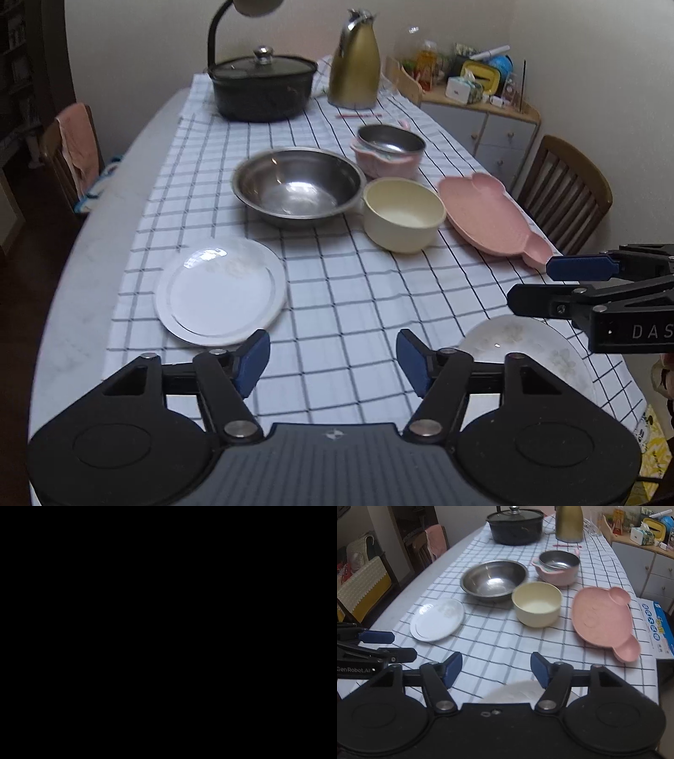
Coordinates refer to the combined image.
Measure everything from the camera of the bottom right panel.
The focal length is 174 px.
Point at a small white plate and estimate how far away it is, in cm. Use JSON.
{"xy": [437, 618], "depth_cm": 43.4}
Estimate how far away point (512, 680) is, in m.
0.297
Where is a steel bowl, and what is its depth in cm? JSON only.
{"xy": [493, 579], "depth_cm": 52.2}
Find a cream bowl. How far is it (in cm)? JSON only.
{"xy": [536, 602], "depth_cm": 41.4}
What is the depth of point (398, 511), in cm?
240.4
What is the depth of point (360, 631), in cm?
18.6
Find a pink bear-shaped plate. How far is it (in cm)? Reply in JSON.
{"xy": [603, 618], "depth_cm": 35.9}
